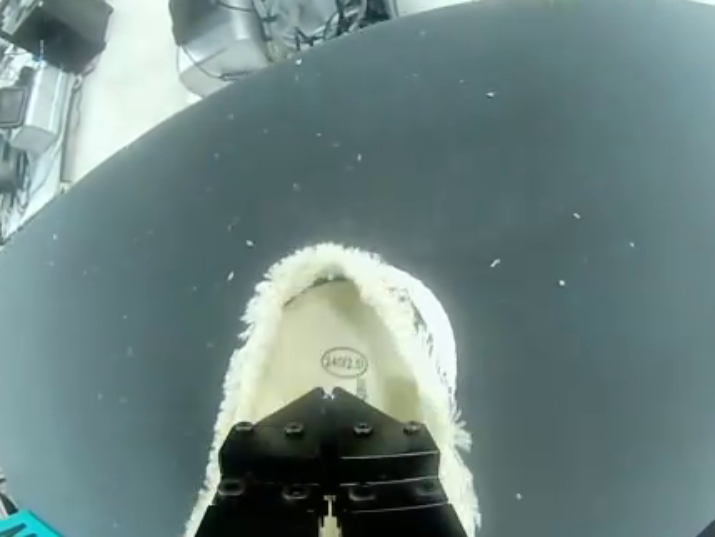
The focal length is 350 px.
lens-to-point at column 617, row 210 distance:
13 centimetres.
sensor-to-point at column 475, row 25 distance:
15 centimetres.
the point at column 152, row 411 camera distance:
17 centimetres.
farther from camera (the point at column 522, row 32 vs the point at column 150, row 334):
The point at column 150, row 334.
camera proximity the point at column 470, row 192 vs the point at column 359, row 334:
The point at column 359, row 334.
